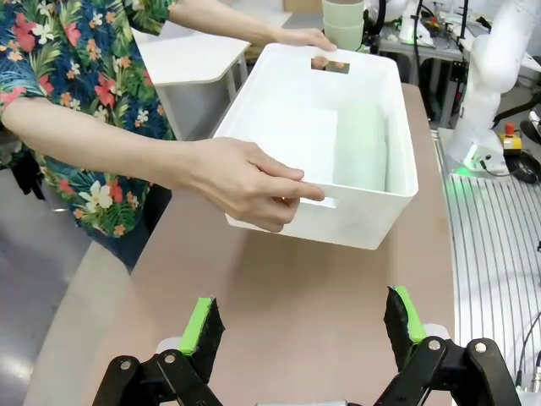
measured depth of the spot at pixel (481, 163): 80.2 centimetres
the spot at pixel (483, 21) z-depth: 190.0 centimetres
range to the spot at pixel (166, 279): 54.4 centimetres
